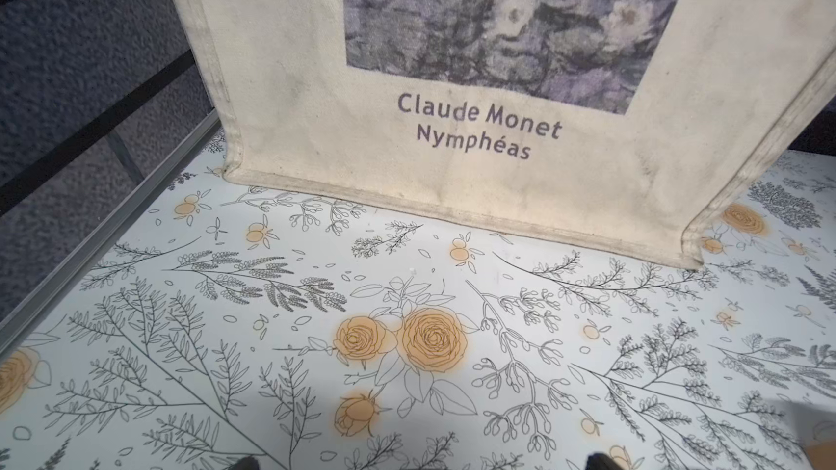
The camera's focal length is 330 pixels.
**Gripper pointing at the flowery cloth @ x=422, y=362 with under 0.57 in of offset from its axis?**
No.

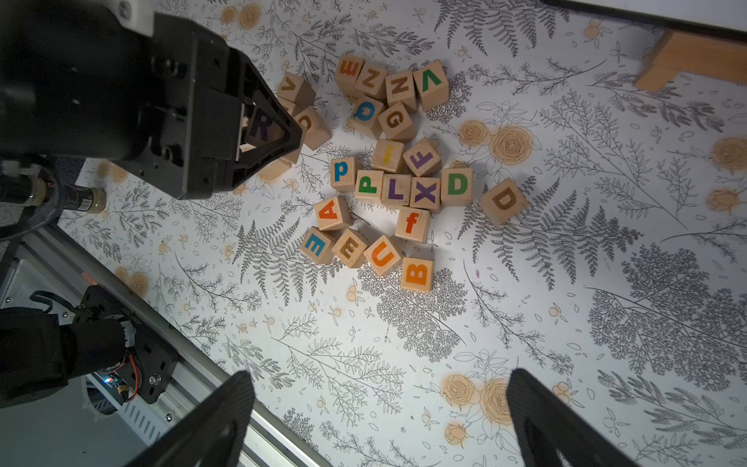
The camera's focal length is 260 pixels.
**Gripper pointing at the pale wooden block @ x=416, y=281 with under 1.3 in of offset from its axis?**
No.

